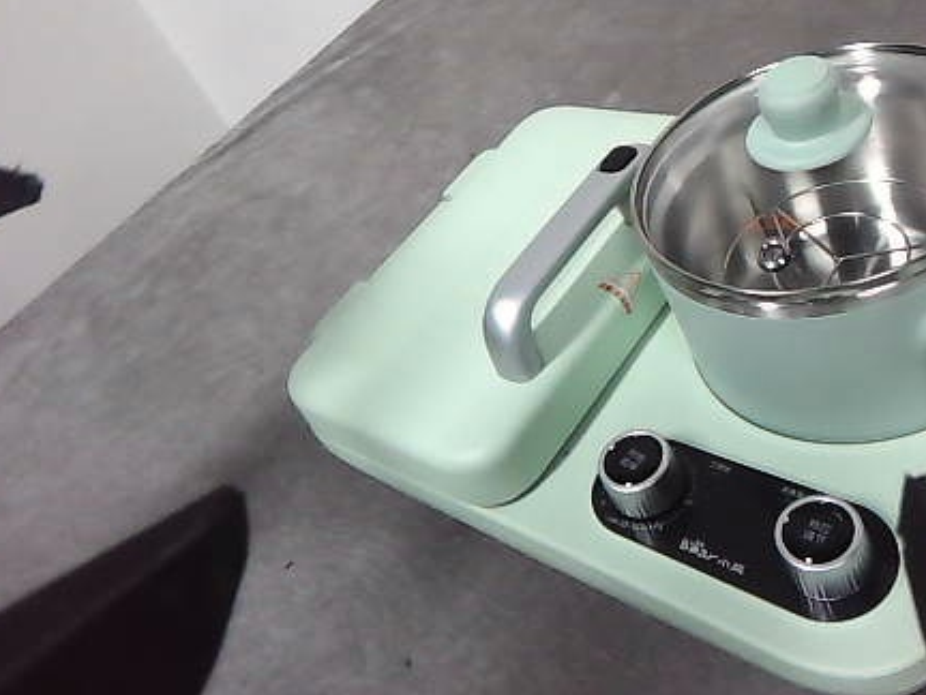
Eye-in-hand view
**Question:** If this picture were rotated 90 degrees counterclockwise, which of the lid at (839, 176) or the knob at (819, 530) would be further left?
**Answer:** The lid

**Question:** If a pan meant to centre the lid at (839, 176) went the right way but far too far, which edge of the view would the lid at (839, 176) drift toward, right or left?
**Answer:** Left

